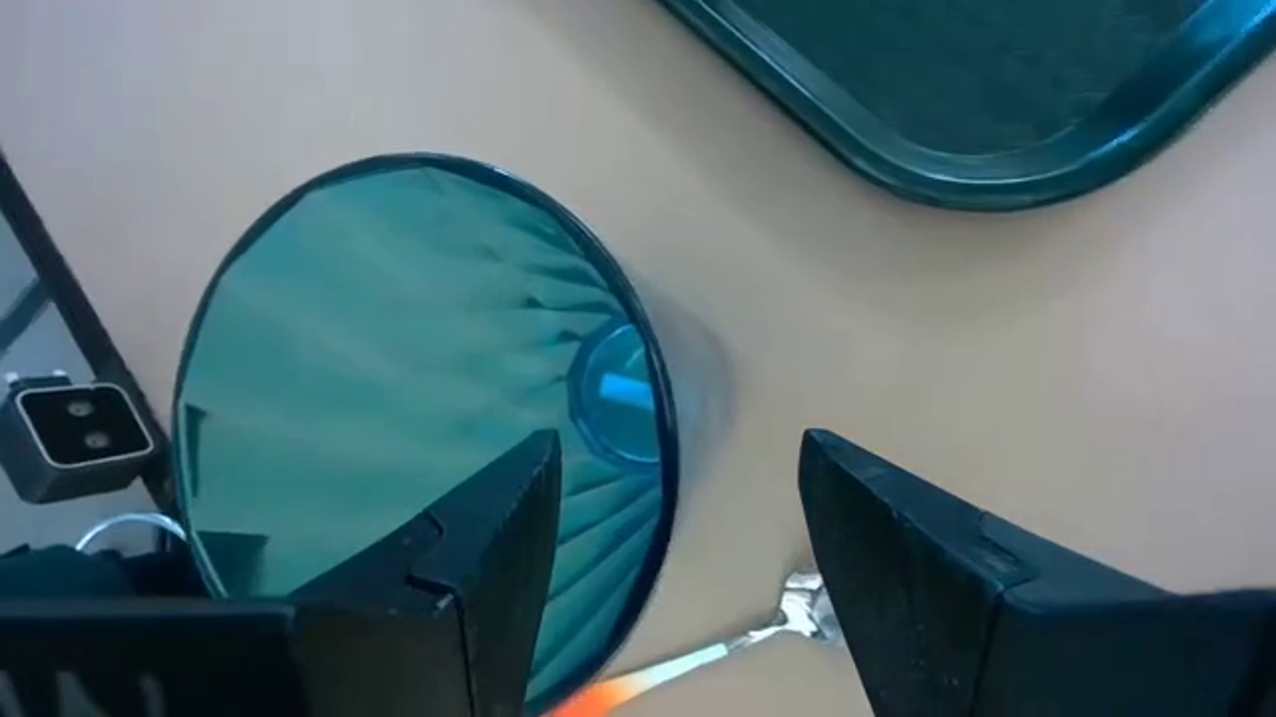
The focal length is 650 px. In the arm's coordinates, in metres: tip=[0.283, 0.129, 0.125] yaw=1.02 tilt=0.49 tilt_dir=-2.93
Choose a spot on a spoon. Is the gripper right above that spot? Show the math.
Spoon: at (804, 616)
Spot straight below the gripper: (795, 400)
Gap right in the image ≈ 0.004 m
Gap up in the image ≈ -0.080 m
Image right, in the arm's axes = (cos(yaw), sin(yaw)) = (cos(1.02), sin(1.02)) = (0.523, 0.852)
Image up, in the arm's axes = (-sin(yaw), cos(yaw)) = (-0.852, 0.523)
Move = gap right × image right + gap up × image up = 0.004 × (0.523, 0.852) + (-0.080) × (-0.852, 0.523) = (0.070, -0.038) m
Target = tip + move = (0.283, 0.129) + (0.070, -0.038) = (0.353, 0.091) m
Distance to move = √(0.070² + (-0.038)²) = 0.080 m
Lined up (within 0.02 m)? 0.080 ≥ 0.02, so no
